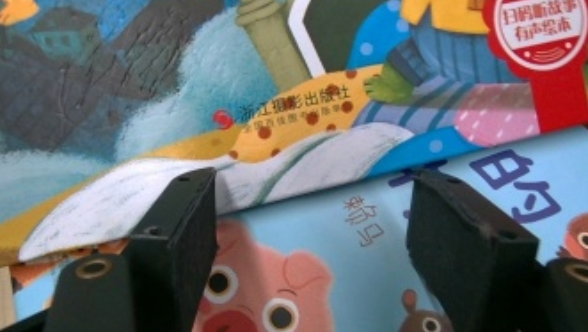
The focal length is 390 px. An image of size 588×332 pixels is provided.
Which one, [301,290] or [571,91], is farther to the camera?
[571,91]

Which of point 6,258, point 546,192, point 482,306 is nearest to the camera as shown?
point 482,306

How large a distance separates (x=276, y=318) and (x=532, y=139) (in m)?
0.098

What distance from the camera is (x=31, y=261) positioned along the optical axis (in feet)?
0.284

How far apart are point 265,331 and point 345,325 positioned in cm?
2.0

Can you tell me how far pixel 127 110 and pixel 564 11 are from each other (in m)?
0.130

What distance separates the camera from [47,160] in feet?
0.283

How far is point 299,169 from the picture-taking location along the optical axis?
0.341 ft

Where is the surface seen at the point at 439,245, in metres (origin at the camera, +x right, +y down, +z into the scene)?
(0.028, 0.015, 0.075)

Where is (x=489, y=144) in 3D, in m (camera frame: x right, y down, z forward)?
(0.059, -0.006, 0.119)

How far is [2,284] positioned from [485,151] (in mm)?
136

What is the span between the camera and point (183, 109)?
0.091m

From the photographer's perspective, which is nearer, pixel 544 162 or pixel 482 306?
pixel 482 306

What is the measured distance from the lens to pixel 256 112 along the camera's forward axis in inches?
3.69

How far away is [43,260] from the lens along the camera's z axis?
0.087m

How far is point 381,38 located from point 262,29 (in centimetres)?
3.0

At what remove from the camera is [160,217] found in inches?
2.68

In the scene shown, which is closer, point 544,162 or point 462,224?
point 462,224

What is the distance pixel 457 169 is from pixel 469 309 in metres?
0.062

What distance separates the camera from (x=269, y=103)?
9.4cm

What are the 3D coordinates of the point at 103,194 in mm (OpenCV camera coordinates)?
(-45, 7, 88)

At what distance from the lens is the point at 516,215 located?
114 mm

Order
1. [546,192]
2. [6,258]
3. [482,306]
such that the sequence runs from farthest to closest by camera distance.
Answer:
[546,192] > [6,258] > [482,306]
